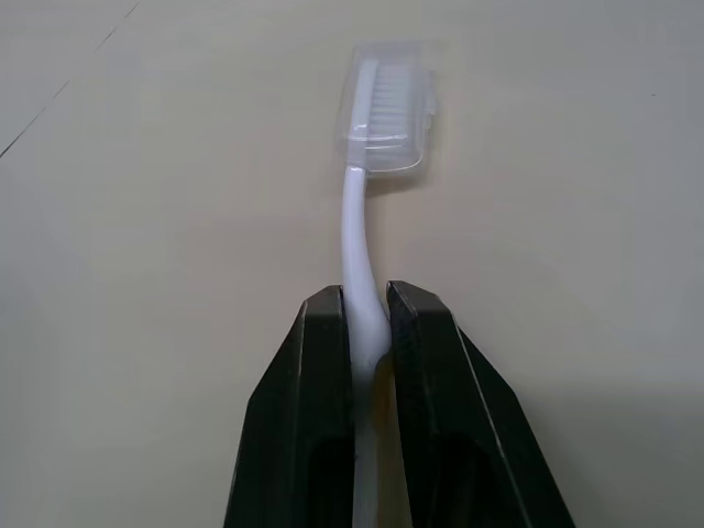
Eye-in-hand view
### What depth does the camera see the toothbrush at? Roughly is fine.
Somewhere near 11 cm.

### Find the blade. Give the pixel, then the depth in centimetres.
The camera can't see the blade from here.

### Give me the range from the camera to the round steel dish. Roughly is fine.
No round steel dish in view, so I can't say.

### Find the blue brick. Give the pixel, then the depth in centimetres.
I'd need a view that shows the blue brick, and this one doesn't.

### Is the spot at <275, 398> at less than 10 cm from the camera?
Yes

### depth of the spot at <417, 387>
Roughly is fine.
7 cm from the camera.

